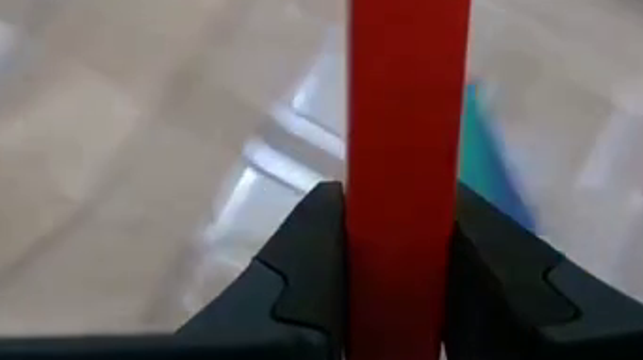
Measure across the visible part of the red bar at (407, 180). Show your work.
Actual size ≈ 1.4 cm
Edges: (345, 180), (457, 181)
Apparent size = √((457 − 345)² + (181 − 180)²) = 112 px
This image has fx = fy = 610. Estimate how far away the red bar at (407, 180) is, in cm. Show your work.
Depth = focal length × actual size ÷ apparent size = 610 × 1.4 ÷ 112 = 7.6 cm
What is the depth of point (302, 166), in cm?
24.6
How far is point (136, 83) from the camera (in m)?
0.25
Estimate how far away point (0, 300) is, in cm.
23.1
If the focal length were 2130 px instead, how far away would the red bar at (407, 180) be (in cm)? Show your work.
Depth = focal length × actual size ÷ apparent size = 2130 × 1.4 ÷ 112 = 26.6 cm
